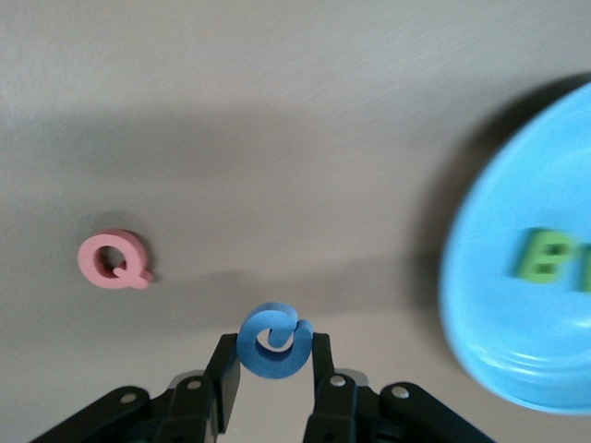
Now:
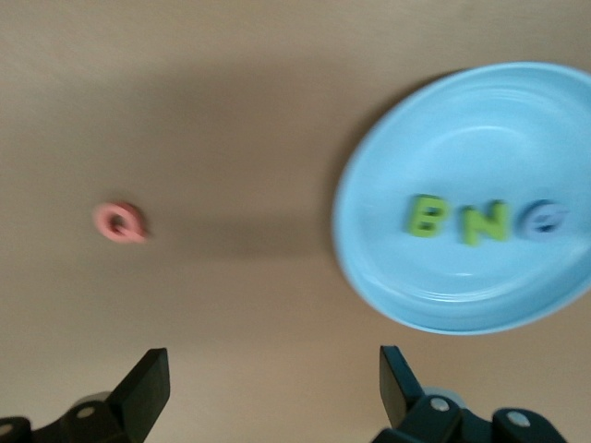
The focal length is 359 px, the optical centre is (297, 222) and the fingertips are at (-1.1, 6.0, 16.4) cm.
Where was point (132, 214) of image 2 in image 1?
[136, 248]
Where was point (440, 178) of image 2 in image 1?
[564, 207]
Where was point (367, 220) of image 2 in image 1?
[469, 261]
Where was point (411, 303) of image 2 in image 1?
[515, 372]
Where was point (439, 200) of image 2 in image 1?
[562, 235]
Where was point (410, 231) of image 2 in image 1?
[523, 275]
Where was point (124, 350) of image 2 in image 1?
out of view
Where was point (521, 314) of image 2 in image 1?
out of view
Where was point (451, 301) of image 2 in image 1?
[563, 367]
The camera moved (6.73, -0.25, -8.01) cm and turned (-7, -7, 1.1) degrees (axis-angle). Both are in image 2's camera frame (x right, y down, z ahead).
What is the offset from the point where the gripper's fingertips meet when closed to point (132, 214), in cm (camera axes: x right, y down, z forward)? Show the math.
Match in image 1: (136, 248)
Lens distortion: small
With the camera's turn undone = (136, 248) rotated by (7, 7, -1.1) degrees = (187, 206)
Disparity in x = 187 - 132 = 55 px
Pixels from centre = 187 - 297 = -110 px
Depth = (focal length * move right - pixels from centre * move ahead) / disparity = (359 * 6.73 - (-110) * (-8.01)) / 55 = (2416.07 - 881.1) / 55 = 1534.97 / 55 = 27.9 cm
Right of the camera: about -13.0 cm
Down from the camera: about -0.7 cm
Offset = (right, down, depth) - fingertips = (-13.0, -0.7, 27.9) - (-1.1, 6.0, 16.4) = (-11.9, -6.7, 11.5) cm
Between the fingers? no
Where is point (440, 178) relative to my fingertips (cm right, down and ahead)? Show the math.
Match in image 1: (564, 207)
Lens distortion: small
With the camera's turn undone = (564, 207) rotated by (7, 7, -1.1) degrees = (643, 152)
Disparity in x = 643 - 440 = 203 px
Pixels from centre = 643 - 297 = 346 px
Depth = (focal length * move right - pixels from centre * move ahead) / disparity = (359 * 6.73 - 346 * (-8.01)) / 203 = (2416.07 - (-2771.46)) / 203 = 5187.53 / 203 = 25.6 cm
Right of the camera = (x - centre x) * depth / focal length = (440 - 297) * 25.6 / 359 = 10.2 cm
Down from the camera = (y - centre y) * depth / focal length = (178 - 222) * 25.6 / 359 = -3.1 cm
Offset = (right, down, depth) - fingertips = (10.2, -3.1, 25.6) - (-1.1, 6.0, 16.4) = (11.3, -9.1, 9.2) cm
Between the fingers? no
